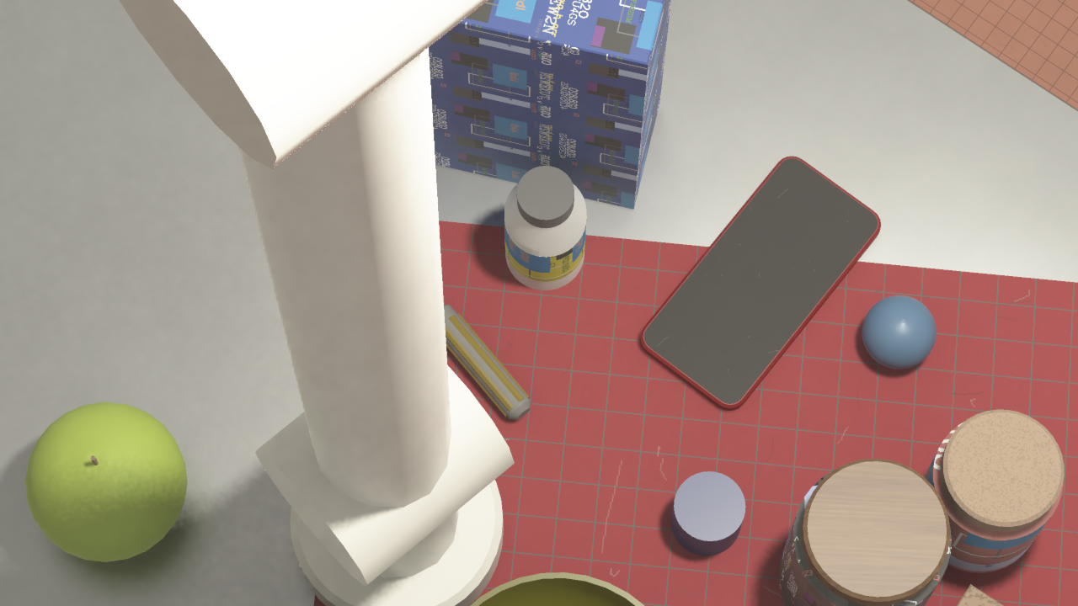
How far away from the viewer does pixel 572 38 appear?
1.406 m

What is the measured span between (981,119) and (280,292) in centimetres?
65.0

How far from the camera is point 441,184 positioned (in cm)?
160.5

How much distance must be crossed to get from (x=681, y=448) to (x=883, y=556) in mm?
172

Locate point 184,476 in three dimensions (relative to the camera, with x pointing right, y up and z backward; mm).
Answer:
(-185, -91, -1508)

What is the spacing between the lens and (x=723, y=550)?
1536mm

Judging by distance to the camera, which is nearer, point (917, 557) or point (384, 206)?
point (384, 206)

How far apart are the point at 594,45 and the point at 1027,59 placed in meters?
1.029

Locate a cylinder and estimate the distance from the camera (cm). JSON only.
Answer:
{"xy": [707, 513], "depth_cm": 151.1}

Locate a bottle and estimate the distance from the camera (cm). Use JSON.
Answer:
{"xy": [545, 229], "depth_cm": 151.0}

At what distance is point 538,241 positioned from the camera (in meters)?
1.517

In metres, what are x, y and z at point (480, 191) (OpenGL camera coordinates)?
(-0.033, 0.062, -1.604)

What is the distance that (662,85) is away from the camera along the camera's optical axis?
1.624 metres

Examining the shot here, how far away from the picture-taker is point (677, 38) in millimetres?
1632

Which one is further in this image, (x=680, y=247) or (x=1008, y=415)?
(x=680, y=247)

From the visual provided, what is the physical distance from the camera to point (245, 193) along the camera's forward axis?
5.260ft

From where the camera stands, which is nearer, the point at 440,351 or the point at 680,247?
the point at 440,351

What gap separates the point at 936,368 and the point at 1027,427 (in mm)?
123

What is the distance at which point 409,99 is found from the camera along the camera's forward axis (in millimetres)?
891
